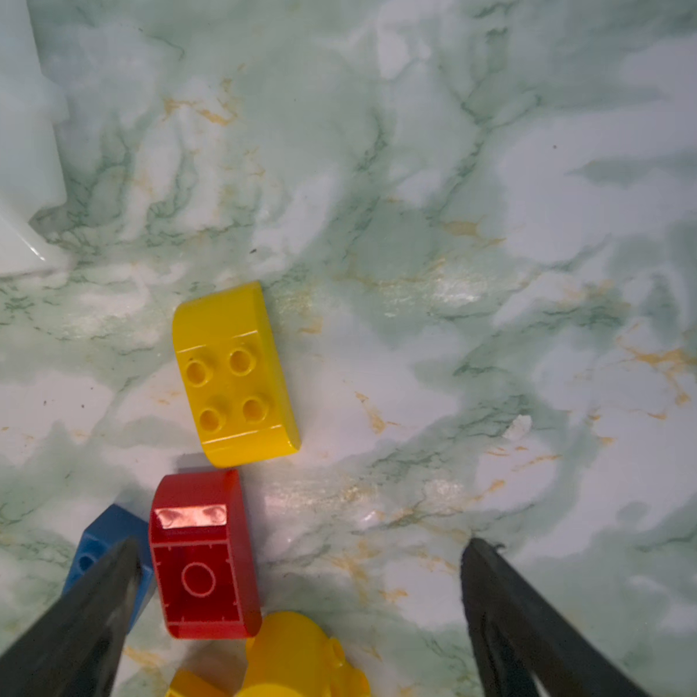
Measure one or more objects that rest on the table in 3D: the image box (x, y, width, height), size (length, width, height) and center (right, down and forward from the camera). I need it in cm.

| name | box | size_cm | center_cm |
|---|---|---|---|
| yellow toy brick | [173, 282, 127, 186] | [5.8, 3.4, 2.3] | [-4.0, 0.9, 13.9] |

